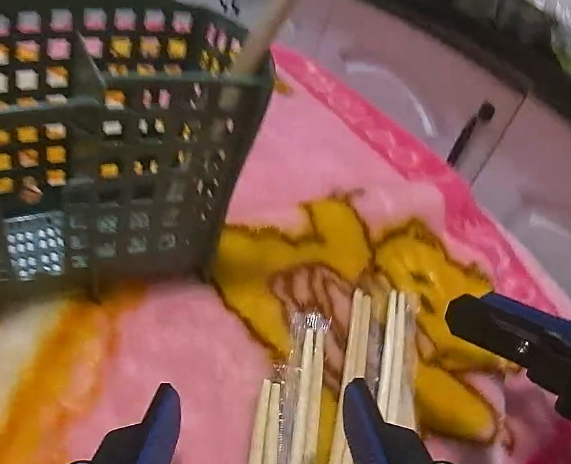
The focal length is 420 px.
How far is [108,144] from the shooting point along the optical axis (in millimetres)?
135

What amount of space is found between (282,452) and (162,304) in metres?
0.088

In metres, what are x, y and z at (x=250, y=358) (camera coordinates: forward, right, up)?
(0.182, -0.016, -0.057)

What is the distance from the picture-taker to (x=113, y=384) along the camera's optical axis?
14.9cm

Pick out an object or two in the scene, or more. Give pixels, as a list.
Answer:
- dark slotted holder [34,164]

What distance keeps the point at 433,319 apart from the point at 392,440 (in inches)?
6.96

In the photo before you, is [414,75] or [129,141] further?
[414,75]

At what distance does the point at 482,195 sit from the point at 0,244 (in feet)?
1.638

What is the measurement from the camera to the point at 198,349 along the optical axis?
17.7 centimetres

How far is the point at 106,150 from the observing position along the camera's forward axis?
136 mm

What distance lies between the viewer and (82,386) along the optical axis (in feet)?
0.470

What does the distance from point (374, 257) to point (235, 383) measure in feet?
0.455

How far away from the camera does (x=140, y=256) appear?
182mm

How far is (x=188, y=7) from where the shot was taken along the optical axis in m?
0.180

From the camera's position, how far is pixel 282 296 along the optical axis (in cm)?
21.9

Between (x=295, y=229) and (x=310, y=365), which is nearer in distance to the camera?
(x=310, y=365)

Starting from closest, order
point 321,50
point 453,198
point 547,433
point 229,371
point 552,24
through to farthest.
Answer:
point 229,371 → point 547,433 → point 453,198 → point 552,24 → point 321,50

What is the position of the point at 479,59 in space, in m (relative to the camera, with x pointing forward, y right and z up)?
(0.449, 0.242, 0.223)
